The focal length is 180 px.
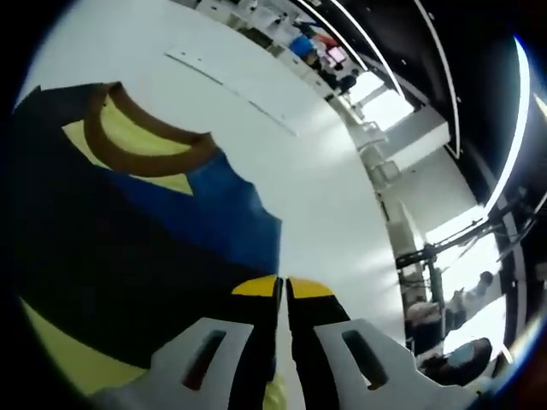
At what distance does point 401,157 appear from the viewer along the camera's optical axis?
338.5 centimetres

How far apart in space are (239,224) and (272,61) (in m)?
0.688

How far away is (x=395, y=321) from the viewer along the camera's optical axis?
31.1 centimetres

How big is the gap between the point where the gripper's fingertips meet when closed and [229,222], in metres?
0.054

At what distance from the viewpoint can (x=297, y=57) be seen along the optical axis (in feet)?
5.228

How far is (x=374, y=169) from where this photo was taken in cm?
309.0

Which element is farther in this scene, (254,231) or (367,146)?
(367,146)

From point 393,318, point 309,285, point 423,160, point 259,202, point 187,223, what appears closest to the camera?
point 309,285

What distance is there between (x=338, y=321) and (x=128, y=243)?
0.123 m

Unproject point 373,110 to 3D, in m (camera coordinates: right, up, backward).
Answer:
(3.057, 2.971, -4.961)

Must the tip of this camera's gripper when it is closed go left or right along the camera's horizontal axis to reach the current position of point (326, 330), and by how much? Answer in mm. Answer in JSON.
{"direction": "right", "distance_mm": 20}

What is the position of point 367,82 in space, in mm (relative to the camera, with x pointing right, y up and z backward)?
(3215, 4398, -5194)

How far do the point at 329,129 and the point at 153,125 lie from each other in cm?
54.7

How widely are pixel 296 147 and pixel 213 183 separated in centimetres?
19.5

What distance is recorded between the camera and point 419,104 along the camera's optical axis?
11.899ft

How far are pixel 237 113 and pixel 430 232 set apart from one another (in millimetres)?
4690

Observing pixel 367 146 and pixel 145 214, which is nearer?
pixel 145 214

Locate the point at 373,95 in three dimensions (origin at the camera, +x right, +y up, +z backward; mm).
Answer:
(3275, 3697, -5027)

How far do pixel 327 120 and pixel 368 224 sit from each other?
0.419m

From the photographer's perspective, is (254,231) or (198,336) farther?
(254,231)

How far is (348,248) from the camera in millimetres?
278

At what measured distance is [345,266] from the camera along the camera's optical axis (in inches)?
9.79

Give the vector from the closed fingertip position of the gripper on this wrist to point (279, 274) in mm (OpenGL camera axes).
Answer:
(1, -20, -36)

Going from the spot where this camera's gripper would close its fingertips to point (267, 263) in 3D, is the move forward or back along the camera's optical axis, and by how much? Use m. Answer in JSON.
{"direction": "forward", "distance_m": 0.026}

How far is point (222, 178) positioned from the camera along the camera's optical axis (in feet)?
0.520

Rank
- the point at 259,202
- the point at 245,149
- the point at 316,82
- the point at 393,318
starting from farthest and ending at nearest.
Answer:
the point at 316,82 > the point at 393,318 > the point at 245,149 > the point at 259,202

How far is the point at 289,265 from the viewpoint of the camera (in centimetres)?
17.4
